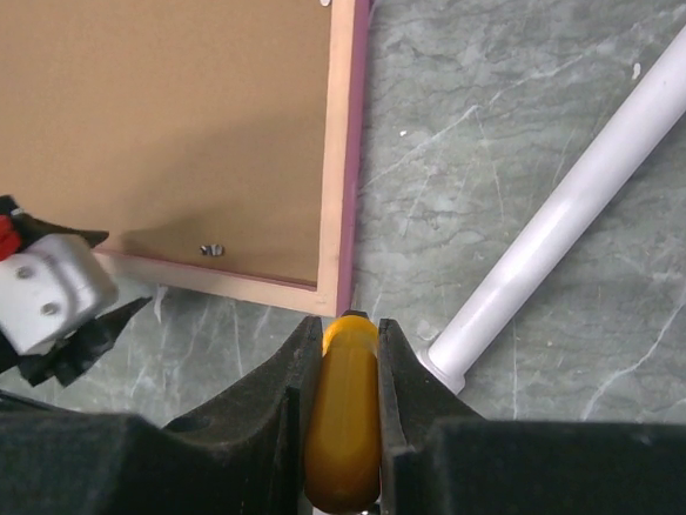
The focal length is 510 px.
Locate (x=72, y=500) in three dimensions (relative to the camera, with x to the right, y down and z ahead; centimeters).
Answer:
(-1.6, 1.5, 3.2)

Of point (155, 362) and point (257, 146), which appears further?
point (155, 362)

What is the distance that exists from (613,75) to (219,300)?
302 millimetres

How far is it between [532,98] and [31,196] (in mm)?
439

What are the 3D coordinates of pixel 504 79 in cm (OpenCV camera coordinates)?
(9.1, -10.0, 28.2)

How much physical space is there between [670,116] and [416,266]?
15.7cm

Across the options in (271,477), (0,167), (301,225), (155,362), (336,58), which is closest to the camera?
(271,477)

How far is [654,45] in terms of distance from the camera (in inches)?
9.69

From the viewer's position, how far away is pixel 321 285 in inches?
13.00

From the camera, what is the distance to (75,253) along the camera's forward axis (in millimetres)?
248

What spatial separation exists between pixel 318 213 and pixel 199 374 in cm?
17.7

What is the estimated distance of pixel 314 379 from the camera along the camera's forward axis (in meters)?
0.106

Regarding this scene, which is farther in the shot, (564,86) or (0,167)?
(0,167)

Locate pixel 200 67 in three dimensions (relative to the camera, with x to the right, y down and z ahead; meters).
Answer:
(-0.101, -0.134, 0.368)

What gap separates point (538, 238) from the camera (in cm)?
25.9

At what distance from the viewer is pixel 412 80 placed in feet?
1.005

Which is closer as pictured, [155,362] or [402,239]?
[402,239]

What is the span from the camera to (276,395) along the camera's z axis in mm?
86

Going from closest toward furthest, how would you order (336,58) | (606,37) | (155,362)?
(606,37) < (336,58) < (155,362)

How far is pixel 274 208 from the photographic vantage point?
35.5cm

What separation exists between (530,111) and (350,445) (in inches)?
9.42

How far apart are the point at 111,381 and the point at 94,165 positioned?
0.627 feet

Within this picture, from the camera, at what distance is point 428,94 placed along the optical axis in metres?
0.303
